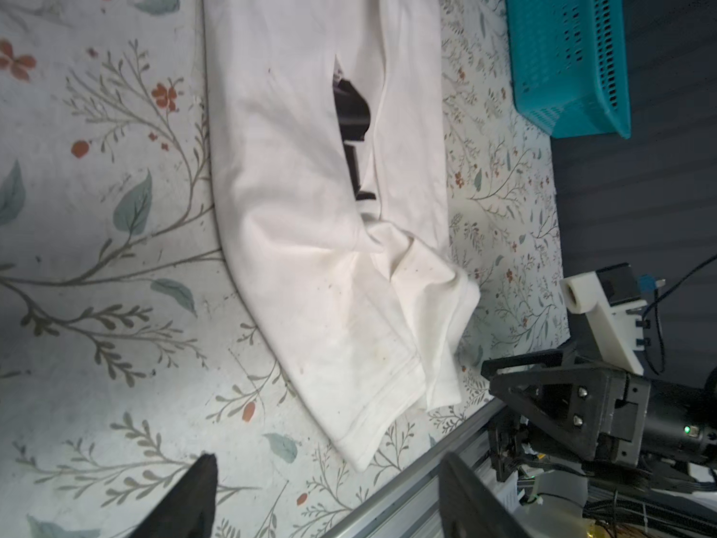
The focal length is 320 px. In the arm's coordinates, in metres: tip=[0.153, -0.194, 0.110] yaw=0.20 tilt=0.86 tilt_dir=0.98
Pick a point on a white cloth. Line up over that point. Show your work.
White cloth: at (356, 296)
Going straight down, the gripper lands at: (199, 406)
Offset right in the picture ≈ 0.110 m
Offset up in the picture ≈ 0.059 m
Picture right, in the arm's axes = (cos(yaw), sin(yaw)) = (cos(0.20), sin(0.20)) = (0.980, 0.199)
Picture up, in the arm's axes = (-sin(yaw), cos(yaw)) = (-0.199, 0.980)
Move = offset right × picture right + offset up × picture up = 0.110 × (0.980, 0.199) + 0.059 × (-0.199, 0.980) = (0.096, 0.080) m
Target = tip + move = (0.153, -0.194) + (0.096, 0.080) = (0.249, -0.114) m
Distance to move = √(0.096² + 0.080²) = 0.125 m
Lined up already (within 0.02 m)? 0.125 ≥ 0.02, so no
